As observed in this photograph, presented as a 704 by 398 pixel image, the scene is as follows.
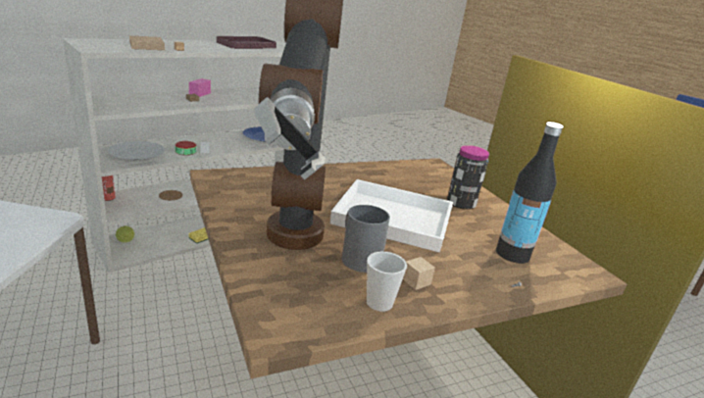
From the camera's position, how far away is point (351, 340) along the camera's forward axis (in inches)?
29.29

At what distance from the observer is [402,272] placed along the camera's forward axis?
0.78 m

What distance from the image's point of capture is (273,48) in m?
1.98

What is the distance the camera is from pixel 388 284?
78.6 cm

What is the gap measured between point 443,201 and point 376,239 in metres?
0.36

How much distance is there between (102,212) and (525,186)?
1482 millimetres

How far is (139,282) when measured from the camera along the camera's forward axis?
1.80 meters

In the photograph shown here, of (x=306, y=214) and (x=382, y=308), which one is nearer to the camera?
(x=382, y=308)

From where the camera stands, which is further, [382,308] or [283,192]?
[283,192]

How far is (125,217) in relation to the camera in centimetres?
179.7

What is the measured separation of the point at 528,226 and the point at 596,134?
0.47 metres

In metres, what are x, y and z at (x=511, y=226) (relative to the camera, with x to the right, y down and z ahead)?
(0.340, 0.060, 1.005)

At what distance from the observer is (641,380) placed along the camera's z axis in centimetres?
166.8

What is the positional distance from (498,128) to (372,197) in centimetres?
63.3

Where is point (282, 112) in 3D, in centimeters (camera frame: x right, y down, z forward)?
(-10.1, -12.6, 68.1)

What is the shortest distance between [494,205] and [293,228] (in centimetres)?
60.6

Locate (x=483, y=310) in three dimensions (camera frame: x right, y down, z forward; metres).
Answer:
(0.241, 0.203, 0.859)

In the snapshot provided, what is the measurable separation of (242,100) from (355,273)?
1279 mm

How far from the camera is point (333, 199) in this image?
1.20 m

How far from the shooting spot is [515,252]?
3.331ft
